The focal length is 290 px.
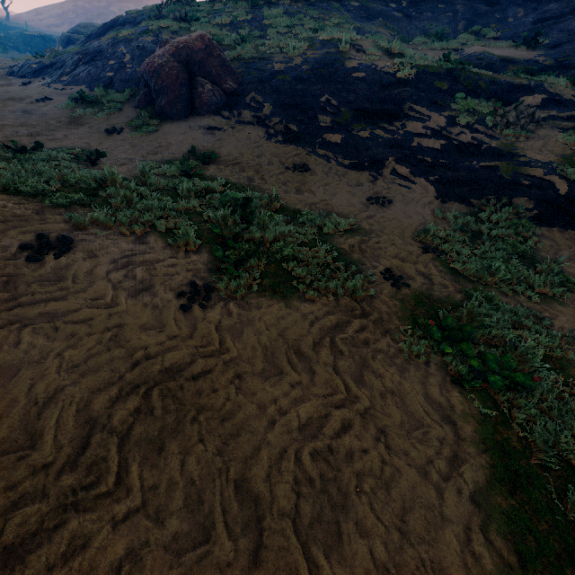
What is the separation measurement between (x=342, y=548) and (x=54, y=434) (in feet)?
7.17

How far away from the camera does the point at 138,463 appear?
2096 millimetres

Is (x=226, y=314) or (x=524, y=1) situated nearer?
(x=226, y=314)

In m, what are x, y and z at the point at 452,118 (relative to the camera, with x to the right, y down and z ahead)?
(5.43, -5.57, 9.46)

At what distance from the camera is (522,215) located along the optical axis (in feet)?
22.5

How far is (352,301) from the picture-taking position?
13.3 ft

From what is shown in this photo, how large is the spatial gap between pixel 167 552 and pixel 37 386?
1632 mm

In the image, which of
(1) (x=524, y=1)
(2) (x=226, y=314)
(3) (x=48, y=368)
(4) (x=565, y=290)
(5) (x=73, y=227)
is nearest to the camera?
(3) (x=48, y=368)

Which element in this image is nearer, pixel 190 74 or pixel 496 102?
pixel 496 102

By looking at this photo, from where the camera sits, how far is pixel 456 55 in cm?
1330

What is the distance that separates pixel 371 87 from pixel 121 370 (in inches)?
489

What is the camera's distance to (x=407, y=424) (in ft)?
8.73

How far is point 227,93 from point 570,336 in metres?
13.4

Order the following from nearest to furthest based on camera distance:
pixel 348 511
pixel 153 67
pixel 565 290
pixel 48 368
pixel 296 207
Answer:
pixel 348 511 < pixel 48 368 < pixel 565 290 < pixel 296 207 < pixel 153 67

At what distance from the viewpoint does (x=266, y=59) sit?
1309 centimetres

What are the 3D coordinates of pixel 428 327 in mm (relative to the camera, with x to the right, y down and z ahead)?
(1809, 514, 3699)

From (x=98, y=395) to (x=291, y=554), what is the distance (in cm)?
189

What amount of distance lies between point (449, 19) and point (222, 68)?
15505 millimetres

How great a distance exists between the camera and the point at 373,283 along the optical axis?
458cm

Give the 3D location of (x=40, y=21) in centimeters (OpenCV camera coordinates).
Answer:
(-6149, -6642, 7169)

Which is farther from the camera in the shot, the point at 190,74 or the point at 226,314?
the point at 190,74

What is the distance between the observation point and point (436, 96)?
10281 mm

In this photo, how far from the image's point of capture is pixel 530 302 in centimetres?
469
